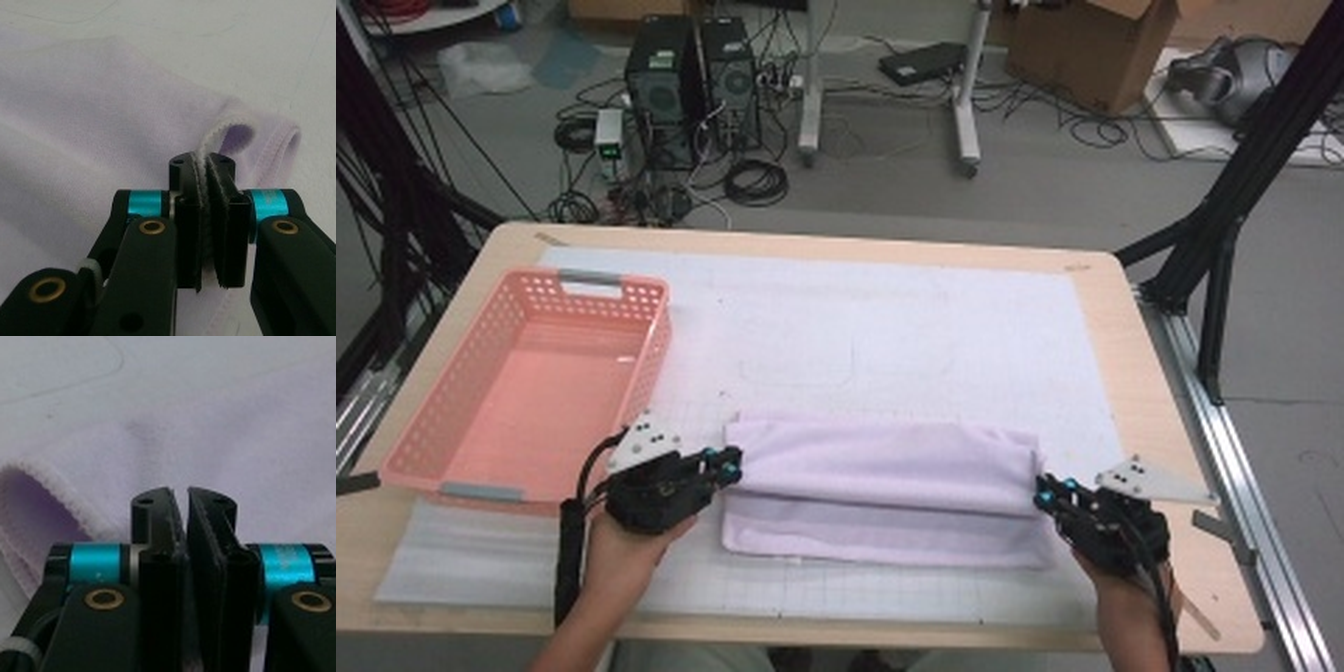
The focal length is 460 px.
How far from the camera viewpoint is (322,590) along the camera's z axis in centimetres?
7.5

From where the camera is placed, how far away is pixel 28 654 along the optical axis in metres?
0.065

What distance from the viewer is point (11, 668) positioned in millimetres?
60

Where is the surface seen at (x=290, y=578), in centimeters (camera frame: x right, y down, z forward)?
(2.2, 1.3, 8.3)

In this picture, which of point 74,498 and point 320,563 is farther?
point 74,498

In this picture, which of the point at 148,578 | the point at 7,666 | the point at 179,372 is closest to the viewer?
the point at 7,666

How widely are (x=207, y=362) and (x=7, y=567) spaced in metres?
0.205

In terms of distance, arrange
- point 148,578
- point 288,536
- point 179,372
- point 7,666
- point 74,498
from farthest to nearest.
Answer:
1. point 179,372
2. point 288,536
3. point 74,498
4. point 148,578
5. point 7,666

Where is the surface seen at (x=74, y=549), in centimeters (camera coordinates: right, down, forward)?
(-1.8, 0.9, 8.7)

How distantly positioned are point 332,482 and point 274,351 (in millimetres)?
174

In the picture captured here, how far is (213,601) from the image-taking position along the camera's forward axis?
8.3cm

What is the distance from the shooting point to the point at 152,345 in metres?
0.303

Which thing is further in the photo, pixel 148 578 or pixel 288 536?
pixel 288 536

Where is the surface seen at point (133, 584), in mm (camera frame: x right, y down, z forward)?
(-7, 15, 84)

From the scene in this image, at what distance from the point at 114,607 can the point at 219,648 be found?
0.077 ft

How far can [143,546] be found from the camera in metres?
0.089

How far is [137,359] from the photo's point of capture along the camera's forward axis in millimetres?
285

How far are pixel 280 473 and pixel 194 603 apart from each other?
11.6cm

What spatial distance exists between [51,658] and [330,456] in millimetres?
182

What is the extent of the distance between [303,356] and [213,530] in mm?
299

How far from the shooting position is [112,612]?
2.66 inches

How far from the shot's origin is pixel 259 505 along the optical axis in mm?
183
